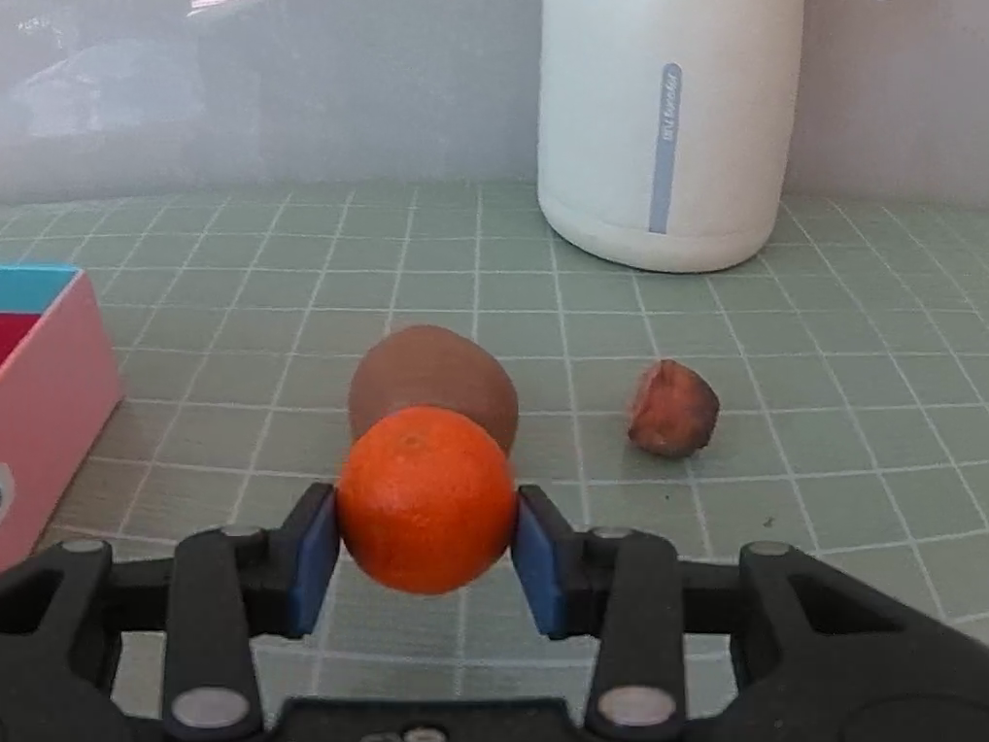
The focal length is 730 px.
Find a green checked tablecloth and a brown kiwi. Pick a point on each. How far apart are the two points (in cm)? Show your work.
Green checked tablecloth: pixel (929, 448), depth ≈ 21.9 cm
Brown kiwi: pixel (443, 387), depth ≈ 20.1 cm
Gap across the image ≈ 18.3 cm
Depth gap = 21.9 - 20.1 = 1.8 cm
Total distance = √(gap across the image² + depth gap²) = √(18.3² + 1.8²) = 18.4 cm
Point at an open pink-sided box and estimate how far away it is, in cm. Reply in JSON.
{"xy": [46, 409], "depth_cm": 20.7}
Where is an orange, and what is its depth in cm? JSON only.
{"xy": [425, 497], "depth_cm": 11.5}
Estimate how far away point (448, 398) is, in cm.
19.9
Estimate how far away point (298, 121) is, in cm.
43.1
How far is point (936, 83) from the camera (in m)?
0.36
